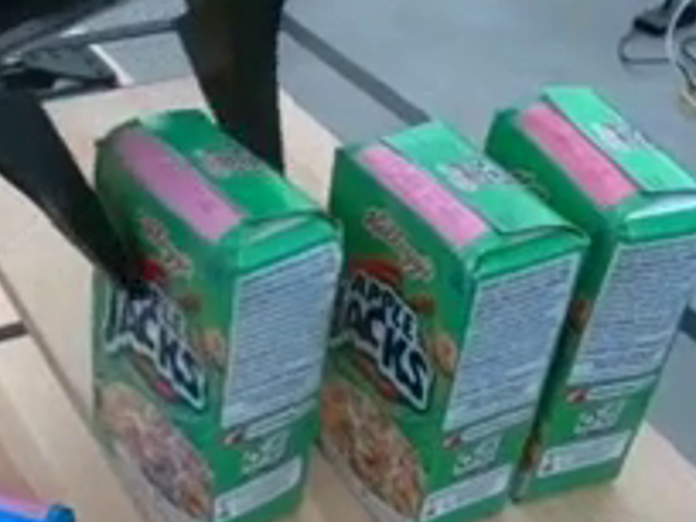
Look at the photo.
Give the 3D distance separating the spot at (x=138, y=475) and the spot at (x=441, y=110).
A: 2.4 metres B: 1.7 metres C: 5.2 metres D: 3.5 metres
A
Give the 3D distance separating the spot at (x=373, y=66) and the spot at (x=1, y=472).
A: 2.4 metres B: 1.5 metres
A
Give the 3D distance separating the spot at (x=124, y=175) and the spot at (x=428, y=11).
A: 3.0 metres B: 1.9 metres
A
Estimate how far from the lens the spot at (x=1, y=472) is.
A: 1.0 metres B: 0.3 metres C: 0.6 metres D: 0.2 metres
C
The spot at (x=428, y=11) or the spot at (x=124, y=175): which one is farther away from the camera?
A: the spot at (x=124, y=175) B: the spot at (x=428, y=11)
B
